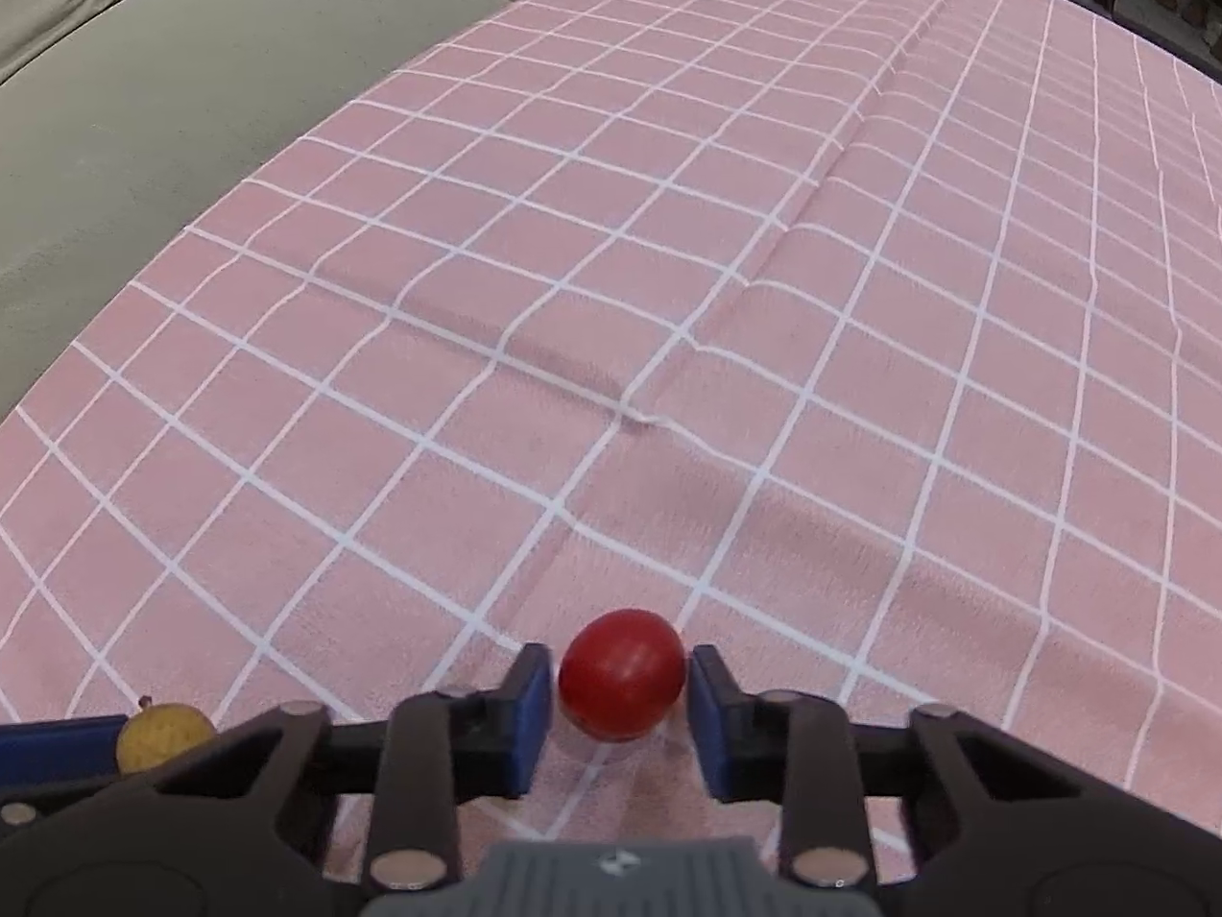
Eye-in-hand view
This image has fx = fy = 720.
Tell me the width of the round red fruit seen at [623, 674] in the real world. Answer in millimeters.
approximately 32 millimetres
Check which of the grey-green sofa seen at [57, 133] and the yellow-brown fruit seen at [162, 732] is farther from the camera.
the grey-green sofa
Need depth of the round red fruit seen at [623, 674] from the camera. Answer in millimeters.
approximately 154 millimetres
